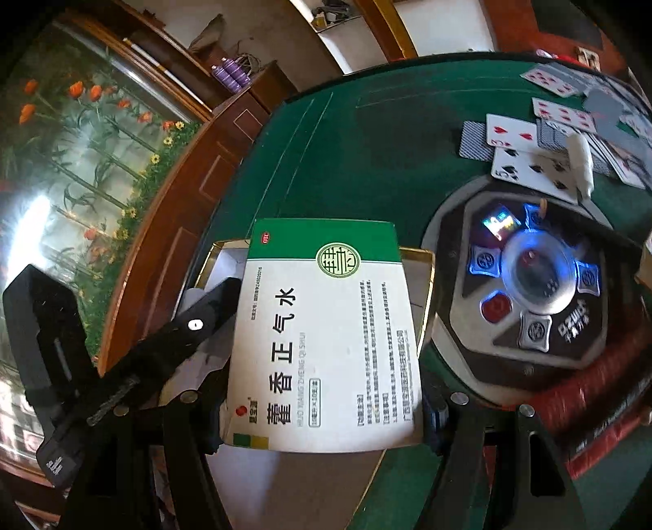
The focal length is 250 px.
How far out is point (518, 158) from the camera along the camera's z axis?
0.154 meters

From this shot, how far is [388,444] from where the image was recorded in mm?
74

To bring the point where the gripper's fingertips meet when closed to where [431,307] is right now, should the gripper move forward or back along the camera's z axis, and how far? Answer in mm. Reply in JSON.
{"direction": "forward", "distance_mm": 31}

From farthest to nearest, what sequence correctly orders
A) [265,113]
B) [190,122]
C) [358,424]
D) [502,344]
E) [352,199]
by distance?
[265,113], [190,122], [352,199], [502,344], [358,424]

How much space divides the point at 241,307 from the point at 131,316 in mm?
939

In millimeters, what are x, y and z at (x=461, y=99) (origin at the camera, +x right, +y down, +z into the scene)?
(173, -226, 213)

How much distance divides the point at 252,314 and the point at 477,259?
152 millimetres

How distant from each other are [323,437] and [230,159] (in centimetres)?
134.1

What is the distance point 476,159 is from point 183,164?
1119 millimetres

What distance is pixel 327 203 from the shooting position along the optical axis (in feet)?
0.823

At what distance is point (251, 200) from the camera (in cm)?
33.2

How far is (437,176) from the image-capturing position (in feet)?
0.639

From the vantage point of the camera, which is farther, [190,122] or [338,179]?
[190,122]

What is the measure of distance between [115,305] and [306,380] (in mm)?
959

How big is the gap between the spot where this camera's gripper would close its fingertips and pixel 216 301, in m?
0.067

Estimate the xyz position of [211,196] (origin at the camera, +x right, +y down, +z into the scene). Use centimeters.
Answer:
(-51.9, -39.9, 105.1)

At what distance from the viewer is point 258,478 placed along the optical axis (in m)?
0.167

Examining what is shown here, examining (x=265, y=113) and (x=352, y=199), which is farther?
(x=265, y=113)

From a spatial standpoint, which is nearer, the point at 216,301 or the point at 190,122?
the point at 216,301

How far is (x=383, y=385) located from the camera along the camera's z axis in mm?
85

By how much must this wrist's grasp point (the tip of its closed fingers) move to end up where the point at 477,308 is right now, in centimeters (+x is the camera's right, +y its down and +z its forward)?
(10.2, -1.8, 1.3)

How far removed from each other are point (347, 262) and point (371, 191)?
0.473ft

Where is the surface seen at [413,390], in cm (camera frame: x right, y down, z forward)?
(3.5, 4.1, 8.4)

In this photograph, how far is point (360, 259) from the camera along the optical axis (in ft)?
0.371

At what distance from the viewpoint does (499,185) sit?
0.521ft

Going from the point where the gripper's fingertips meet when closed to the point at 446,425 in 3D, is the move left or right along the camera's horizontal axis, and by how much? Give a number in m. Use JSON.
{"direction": "right", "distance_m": 0.042}

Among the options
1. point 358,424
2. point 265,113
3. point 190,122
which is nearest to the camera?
point 358,424
